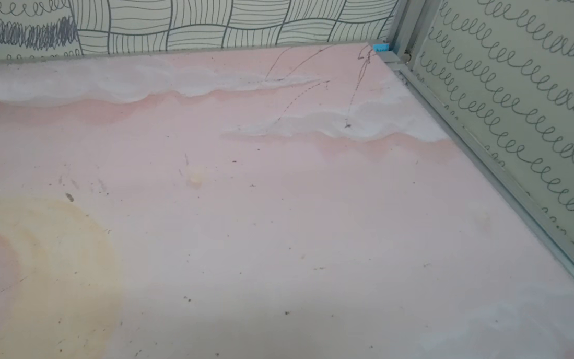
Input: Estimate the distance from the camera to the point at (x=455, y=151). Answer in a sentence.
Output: It's about 32.3 cm away.
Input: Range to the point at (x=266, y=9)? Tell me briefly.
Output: Around 41.5 cm.
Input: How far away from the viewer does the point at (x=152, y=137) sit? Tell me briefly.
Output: 27.7 cm, roughly.
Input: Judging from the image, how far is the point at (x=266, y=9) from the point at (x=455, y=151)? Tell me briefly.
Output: Roughly 24.5 cm.
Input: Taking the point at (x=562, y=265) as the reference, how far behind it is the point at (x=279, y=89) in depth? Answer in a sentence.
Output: The gap is 9.2 cm.
